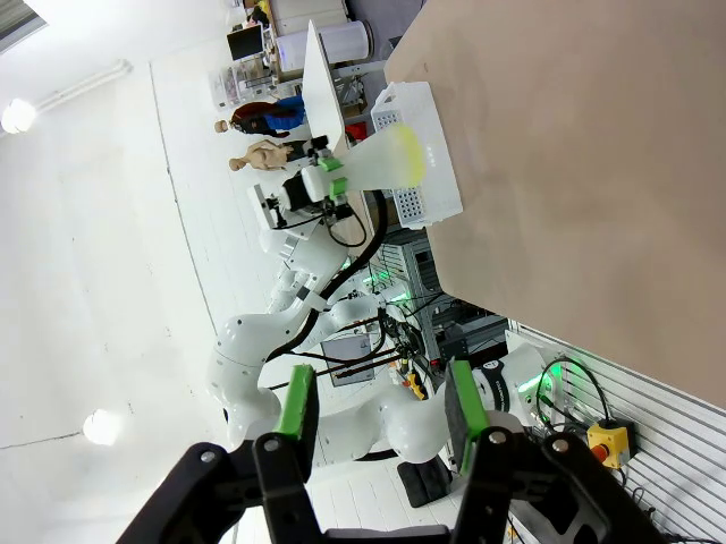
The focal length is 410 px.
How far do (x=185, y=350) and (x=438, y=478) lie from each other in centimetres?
276.1

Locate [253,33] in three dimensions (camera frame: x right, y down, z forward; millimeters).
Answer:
(-1064, -2329, 3332)

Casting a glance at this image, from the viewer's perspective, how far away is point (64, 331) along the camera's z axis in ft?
11.65

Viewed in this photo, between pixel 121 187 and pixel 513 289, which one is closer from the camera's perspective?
pixel 513 289

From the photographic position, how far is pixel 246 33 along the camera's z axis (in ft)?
10.88

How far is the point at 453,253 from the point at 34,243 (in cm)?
455.1

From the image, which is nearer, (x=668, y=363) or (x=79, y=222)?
(x=668, y=363)

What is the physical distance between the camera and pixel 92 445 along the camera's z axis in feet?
11.87

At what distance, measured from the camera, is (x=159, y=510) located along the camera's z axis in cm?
7.5

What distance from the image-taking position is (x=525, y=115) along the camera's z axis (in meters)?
0.48

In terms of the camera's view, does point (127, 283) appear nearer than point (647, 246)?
No

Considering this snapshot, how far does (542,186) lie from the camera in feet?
1.65

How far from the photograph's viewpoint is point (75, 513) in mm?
2836

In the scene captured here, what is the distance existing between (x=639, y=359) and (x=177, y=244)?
4.14 meters

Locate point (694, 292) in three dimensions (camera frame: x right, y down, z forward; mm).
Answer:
(307, 13, 298)

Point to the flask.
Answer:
(391, 159)

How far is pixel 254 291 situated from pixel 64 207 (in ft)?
7.64

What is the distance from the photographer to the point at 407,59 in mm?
784
